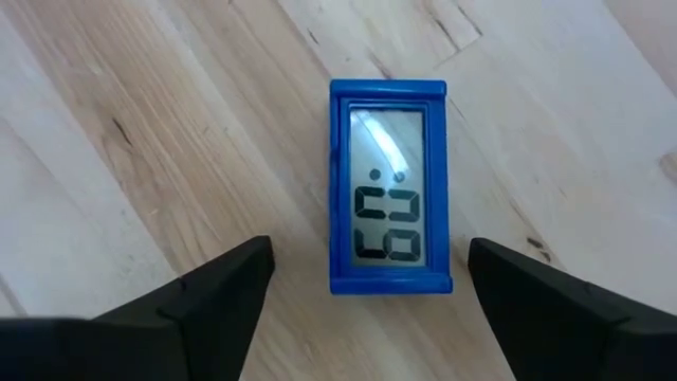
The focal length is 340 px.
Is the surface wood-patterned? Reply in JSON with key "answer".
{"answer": "yes"}
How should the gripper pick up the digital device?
Gently, by its two long sides
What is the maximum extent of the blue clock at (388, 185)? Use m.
0.055 m
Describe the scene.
A small blue digital clock with a grey display lies on a light wooden surface. Two black gripper fingers reach in from the lower left and lower right, on either side of it.
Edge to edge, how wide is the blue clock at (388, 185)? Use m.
0.031 m
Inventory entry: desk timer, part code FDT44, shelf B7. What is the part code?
The part code is FDT44.
